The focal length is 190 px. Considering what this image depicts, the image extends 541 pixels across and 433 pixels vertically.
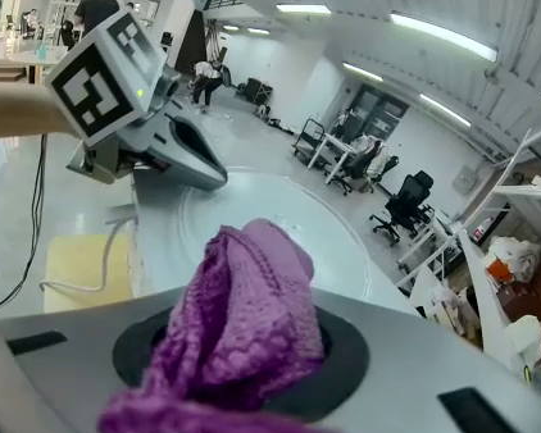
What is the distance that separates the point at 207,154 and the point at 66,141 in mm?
2275

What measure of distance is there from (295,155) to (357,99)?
387.9cm

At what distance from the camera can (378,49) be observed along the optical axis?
291.6 cm

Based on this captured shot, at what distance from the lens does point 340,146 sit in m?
3.17

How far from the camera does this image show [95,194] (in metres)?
1.15

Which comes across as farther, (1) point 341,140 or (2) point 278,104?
(2) point 278,104

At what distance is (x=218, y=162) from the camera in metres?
0.21

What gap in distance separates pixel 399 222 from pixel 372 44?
353.9 centimetres

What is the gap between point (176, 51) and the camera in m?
4.00

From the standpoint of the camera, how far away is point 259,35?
15.057ft

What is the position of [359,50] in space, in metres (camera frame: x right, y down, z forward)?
(2.295, -3.847, 3.482)

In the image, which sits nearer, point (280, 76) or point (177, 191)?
point (177, 191)

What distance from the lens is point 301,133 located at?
3.73 meters

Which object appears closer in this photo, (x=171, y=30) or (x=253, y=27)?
(x=171, y=30)

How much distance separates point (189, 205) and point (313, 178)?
3459 mm

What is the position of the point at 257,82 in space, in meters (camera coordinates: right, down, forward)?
(-0.317, -3.977, 4.921)

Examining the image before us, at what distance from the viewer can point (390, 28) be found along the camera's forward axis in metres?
1.96

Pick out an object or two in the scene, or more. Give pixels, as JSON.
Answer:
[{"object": "purple cloth", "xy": [246, 310]}]
